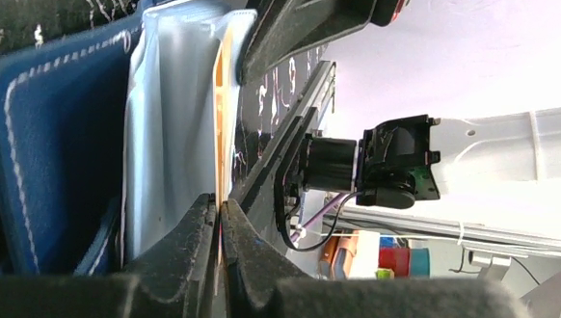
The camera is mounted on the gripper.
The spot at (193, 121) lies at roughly 14.0 cm from the camera.
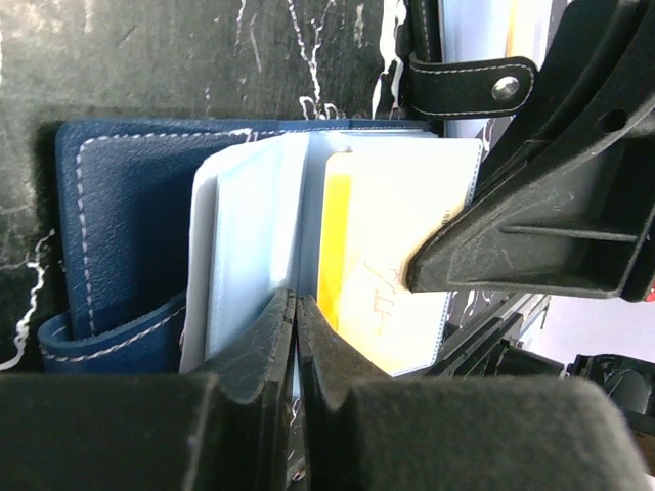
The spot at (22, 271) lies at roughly 8.2 cm from the camera.
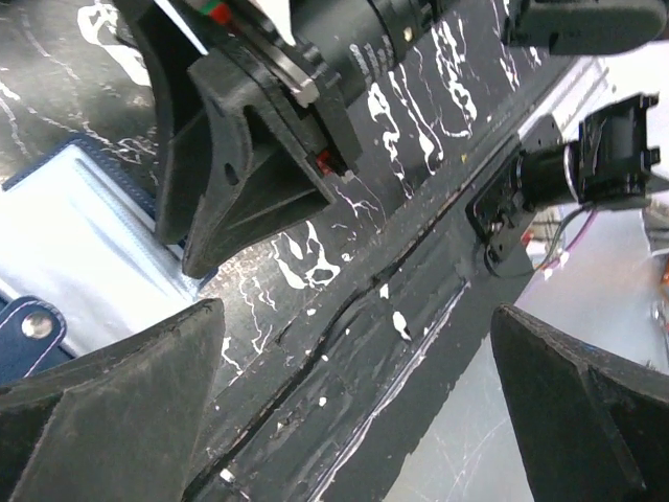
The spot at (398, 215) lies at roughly 37.3 cm from the camera.
